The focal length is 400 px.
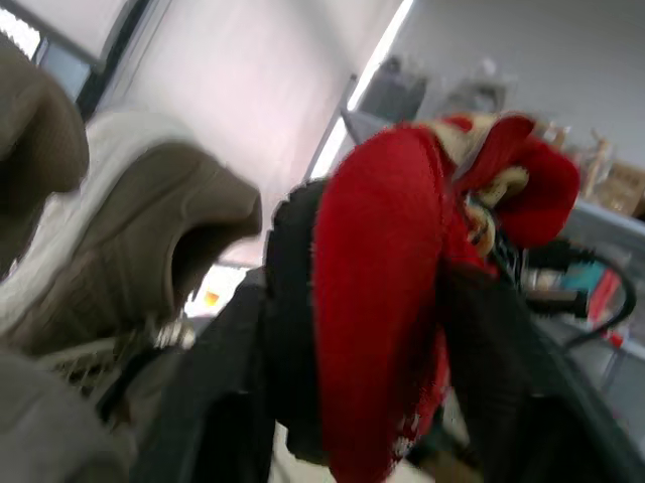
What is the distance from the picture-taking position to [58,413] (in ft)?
0.307

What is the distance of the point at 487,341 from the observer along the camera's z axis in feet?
0.227

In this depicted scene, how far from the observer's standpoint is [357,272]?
7.1 cm

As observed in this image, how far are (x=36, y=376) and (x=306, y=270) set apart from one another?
0.081 m

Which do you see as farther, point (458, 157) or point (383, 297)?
point (458, 157)

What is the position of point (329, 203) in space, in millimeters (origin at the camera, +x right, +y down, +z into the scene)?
(1, -6, 74)

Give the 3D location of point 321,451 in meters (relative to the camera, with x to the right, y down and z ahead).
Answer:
(0.000, 0.042, 0.076)

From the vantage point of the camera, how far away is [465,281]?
3.32 inches

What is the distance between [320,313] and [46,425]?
0.074m

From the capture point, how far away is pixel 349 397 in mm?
71

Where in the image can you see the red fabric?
(382, 302)

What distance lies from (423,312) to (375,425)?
0.079ft

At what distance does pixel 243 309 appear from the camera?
7.4 centimetres

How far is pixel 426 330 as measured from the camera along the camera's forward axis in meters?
0.084

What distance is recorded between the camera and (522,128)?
123 millimetres

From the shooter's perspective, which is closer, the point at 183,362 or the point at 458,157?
the point at 183,362
